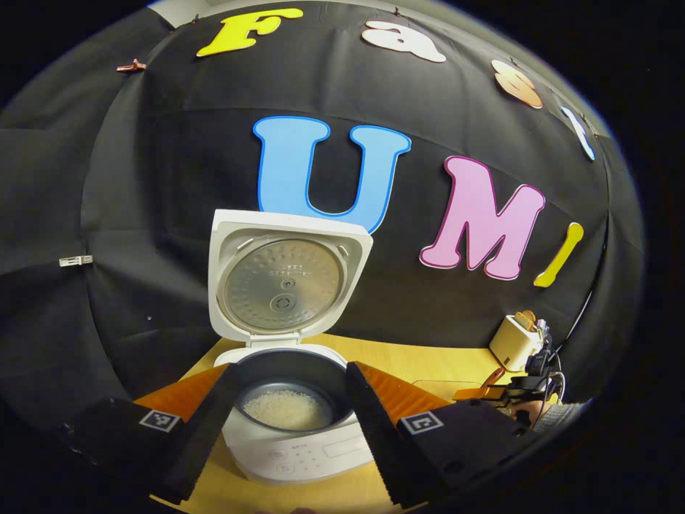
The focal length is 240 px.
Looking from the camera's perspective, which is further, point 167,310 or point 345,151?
point 167,310

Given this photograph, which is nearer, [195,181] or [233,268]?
[233,268]

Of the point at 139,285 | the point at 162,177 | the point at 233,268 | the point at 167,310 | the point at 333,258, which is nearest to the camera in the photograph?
the point at 233,268

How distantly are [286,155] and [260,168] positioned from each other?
0.06m

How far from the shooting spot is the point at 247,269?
0.30m

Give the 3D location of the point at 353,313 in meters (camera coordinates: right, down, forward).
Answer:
(0.033, 0.176, 0.633)

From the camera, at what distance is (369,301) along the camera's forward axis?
2.011ft

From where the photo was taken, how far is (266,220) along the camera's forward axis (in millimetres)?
268

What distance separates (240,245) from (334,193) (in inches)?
10.62

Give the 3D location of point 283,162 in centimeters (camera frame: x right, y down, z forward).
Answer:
(-11.4, -22.4, 43.9)

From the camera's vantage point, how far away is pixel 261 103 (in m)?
0.38

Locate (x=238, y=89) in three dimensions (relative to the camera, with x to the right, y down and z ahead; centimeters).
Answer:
(-20.4, -44.1, 36.0)

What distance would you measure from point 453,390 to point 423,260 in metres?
0.43

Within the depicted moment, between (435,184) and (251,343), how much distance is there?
520mm

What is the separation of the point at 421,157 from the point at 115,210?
776 mm

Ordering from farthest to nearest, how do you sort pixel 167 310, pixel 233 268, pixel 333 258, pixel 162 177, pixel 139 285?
pixel 167 310, pixel 139 285, pixel 162 177, pixel 333 258, pixel 233 268

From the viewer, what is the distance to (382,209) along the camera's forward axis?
493 millimetres

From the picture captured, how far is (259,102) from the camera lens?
381 millimetres

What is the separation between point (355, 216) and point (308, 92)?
1.094 ft

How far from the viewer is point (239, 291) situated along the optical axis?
1.010ft

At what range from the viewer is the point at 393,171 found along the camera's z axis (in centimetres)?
45.8

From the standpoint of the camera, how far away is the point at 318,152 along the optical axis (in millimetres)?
438

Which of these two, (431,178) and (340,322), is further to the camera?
(340,322)
